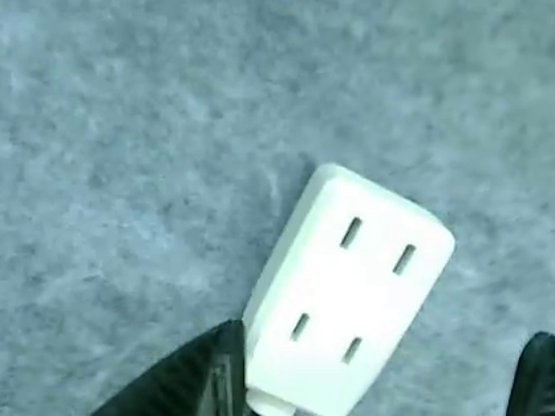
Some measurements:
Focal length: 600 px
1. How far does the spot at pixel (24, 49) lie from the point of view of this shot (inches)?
5 in
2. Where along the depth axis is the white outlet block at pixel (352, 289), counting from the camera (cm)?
12 cm
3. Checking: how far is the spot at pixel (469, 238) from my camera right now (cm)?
14 cm
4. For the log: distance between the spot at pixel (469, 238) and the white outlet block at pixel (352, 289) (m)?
0.04 m
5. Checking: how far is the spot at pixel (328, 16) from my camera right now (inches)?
5 in
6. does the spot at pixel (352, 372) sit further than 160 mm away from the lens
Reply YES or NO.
NO
